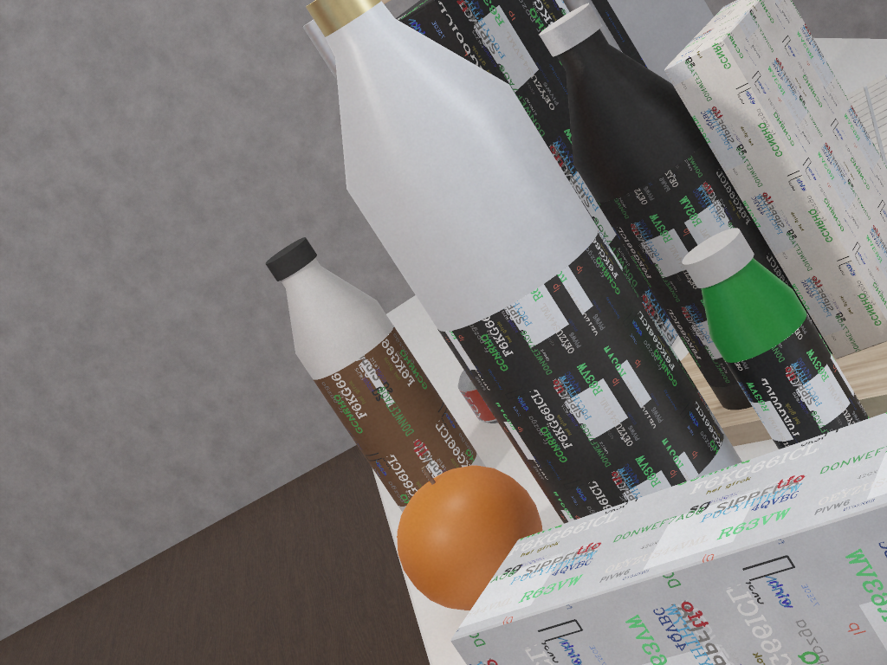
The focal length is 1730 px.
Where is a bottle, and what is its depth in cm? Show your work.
Location: (369, 376)
Edge pixels: (325, 396), (404, 344)
Span in pixels = √((404 − 325)² + (396 − 344)²) = 95 px
Physical span ≈ 5.9 cm
Depth = focal length × physical span / span in pixels = 1730 × 5.9 / 95 = 107.4 cm
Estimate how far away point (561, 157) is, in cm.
110.2
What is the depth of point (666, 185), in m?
0.874
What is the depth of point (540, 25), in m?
1.143
